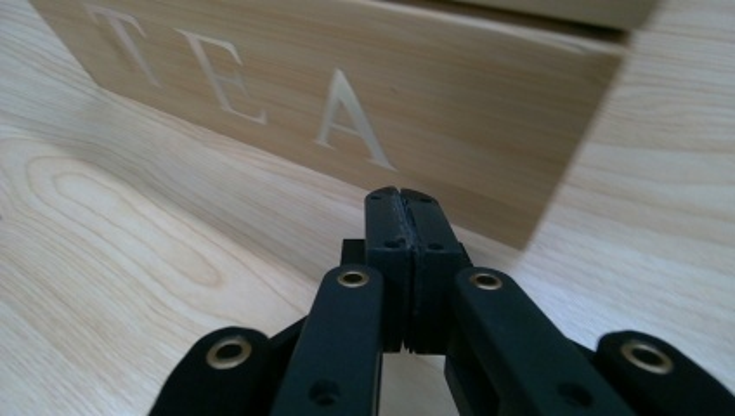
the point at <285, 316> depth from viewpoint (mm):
120
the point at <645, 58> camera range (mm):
174
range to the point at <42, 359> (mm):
120
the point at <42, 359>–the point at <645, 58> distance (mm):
268
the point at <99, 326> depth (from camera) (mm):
124
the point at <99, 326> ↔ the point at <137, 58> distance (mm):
107
